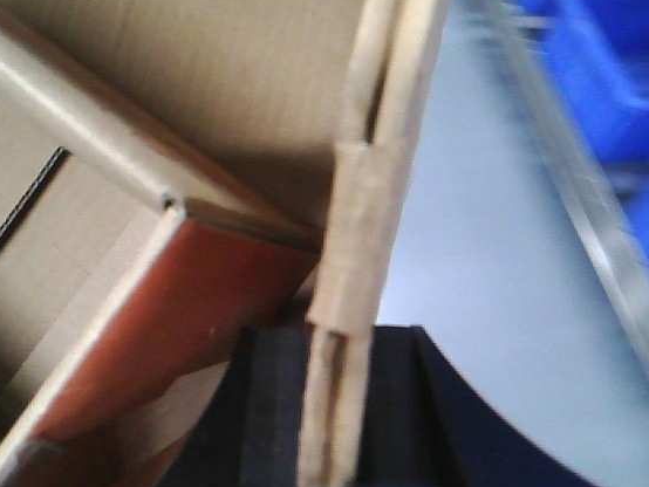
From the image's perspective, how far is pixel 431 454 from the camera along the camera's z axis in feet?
0.274

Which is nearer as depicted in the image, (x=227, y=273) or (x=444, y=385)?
(x=444, y=385)

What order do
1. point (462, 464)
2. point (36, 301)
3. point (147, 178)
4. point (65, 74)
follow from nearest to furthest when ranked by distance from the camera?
point (462, 464) → point (147, 178) → point (65, 74) → point (36, 301)

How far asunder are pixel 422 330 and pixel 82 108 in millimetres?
80

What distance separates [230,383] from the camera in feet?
0.306

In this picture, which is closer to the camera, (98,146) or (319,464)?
(319,464)

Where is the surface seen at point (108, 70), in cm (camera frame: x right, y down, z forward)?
(-10.2, -8.2, 27.2)

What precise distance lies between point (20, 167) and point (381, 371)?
27.0cm

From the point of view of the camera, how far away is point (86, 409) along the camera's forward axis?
0.120 m

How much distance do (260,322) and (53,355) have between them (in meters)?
0.132

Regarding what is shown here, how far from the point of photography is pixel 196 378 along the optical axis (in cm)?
20.7

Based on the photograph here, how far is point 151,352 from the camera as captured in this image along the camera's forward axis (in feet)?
0.415

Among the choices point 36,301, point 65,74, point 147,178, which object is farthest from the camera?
point 36,301

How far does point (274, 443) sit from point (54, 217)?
248 mm

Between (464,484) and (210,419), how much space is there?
0.125ft

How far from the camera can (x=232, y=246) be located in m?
0.125

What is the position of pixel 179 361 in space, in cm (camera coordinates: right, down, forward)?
(-3.7, 3.0, 15.3)

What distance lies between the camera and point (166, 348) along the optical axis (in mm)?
134

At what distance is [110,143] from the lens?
0.110 metres

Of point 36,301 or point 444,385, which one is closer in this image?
point 444,385

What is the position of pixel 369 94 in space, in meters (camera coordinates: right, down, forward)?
(0.007, -0.022, 0.082)

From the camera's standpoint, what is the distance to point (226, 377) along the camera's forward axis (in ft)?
0.306

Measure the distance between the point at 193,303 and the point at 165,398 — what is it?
92 millimetres
